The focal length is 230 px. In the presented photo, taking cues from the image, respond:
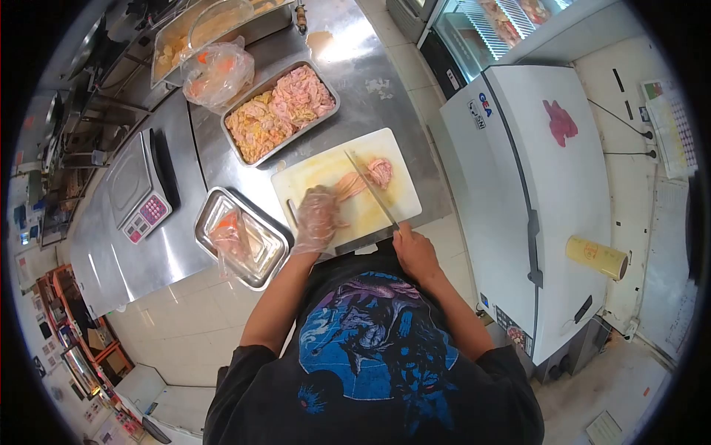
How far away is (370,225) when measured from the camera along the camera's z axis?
0.592 meters

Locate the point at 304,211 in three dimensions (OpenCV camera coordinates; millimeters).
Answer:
(-115, -39, 502)

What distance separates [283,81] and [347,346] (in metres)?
0.629

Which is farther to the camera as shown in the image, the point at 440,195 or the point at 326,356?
the point at 440,195

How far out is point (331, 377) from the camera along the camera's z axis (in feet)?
0.700

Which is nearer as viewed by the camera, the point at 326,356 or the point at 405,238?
the point at 326,356

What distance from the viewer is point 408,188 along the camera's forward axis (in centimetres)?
58.6

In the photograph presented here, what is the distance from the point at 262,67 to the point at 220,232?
2.293 ft

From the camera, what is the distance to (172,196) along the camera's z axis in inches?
22.56

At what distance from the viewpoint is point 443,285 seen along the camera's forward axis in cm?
45.5

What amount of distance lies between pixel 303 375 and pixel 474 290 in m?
1.682

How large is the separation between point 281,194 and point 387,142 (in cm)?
31.7

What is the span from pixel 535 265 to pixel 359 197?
2.496ft

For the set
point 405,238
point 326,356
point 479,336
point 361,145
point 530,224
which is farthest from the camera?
point 530,224

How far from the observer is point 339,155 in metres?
0.567

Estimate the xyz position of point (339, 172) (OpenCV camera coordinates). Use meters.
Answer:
(-0.041, -0.146, 0.576)

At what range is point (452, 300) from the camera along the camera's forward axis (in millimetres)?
436

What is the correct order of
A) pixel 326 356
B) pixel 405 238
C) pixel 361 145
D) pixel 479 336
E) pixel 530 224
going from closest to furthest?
pixel 326 356, pixel 479 336, pixel 405 238, pixel 361 145, pixel 530 224

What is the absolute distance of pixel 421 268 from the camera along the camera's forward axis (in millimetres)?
479

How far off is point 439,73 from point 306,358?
5.330ft

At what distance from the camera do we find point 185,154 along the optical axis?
0.573m

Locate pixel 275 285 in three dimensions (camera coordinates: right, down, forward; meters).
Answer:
(-0.156, 0.110, 0.417)

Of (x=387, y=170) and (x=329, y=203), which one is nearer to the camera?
(x=329, y=203)
